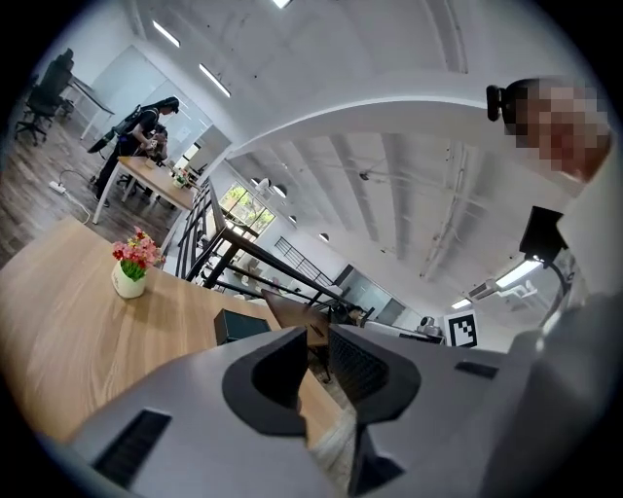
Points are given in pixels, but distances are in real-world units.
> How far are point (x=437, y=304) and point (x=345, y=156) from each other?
Straight line: 609.8 cm.
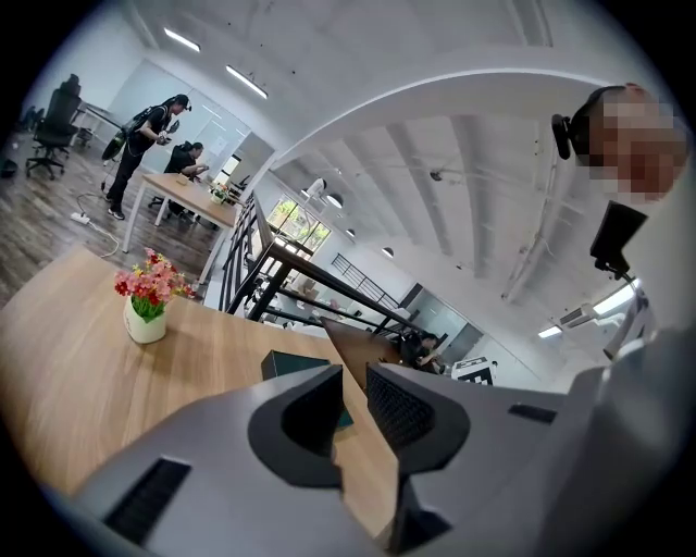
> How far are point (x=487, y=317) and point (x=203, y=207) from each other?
Straight line: 712.3 cm.
